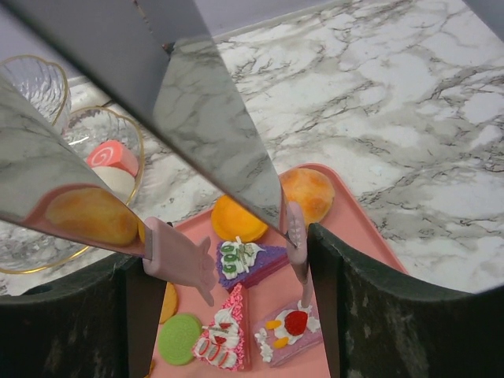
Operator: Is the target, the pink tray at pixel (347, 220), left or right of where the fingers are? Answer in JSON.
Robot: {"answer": "right"}
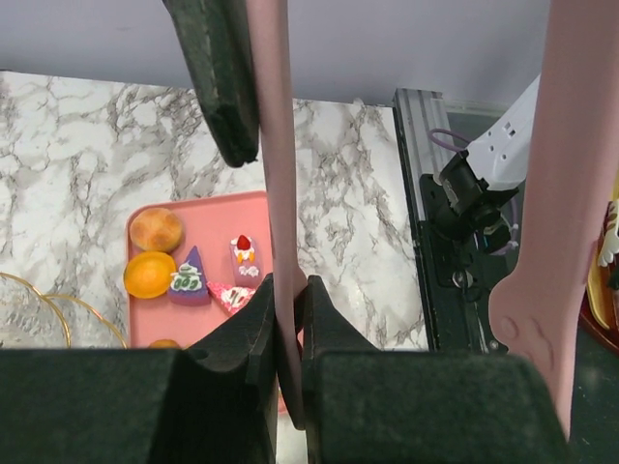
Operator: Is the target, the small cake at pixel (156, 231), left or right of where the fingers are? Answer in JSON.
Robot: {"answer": "left"}
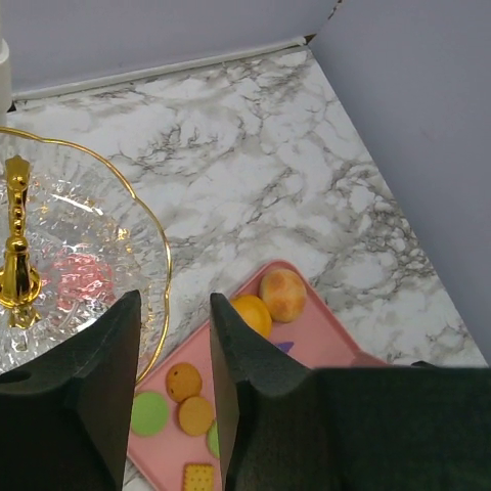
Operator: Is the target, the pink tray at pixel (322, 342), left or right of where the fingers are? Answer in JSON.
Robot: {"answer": "right"}
